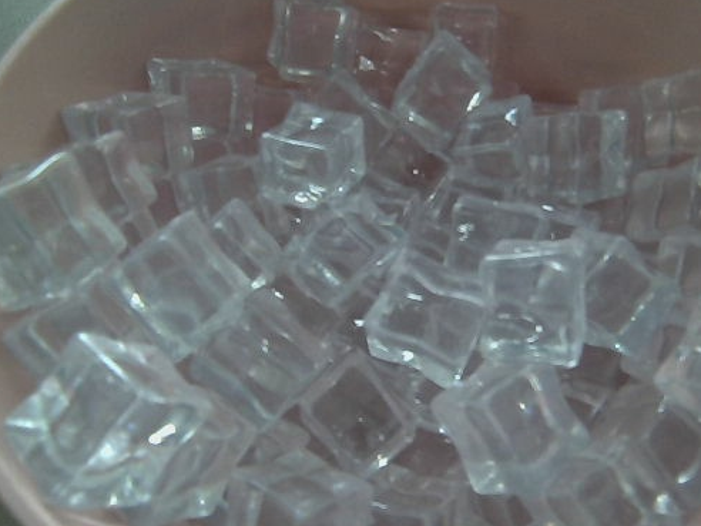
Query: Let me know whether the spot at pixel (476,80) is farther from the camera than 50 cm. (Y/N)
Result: N
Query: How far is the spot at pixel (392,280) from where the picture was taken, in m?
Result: 0.165 m, roughly.
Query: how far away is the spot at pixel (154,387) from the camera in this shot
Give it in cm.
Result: It's roughly 11.8 cm from the lens.
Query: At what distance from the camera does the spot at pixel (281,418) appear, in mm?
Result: Maybe 169 mm.
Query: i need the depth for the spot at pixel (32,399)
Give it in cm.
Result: I'd say 12.0 cm.
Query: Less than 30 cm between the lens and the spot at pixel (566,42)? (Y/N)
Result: Y
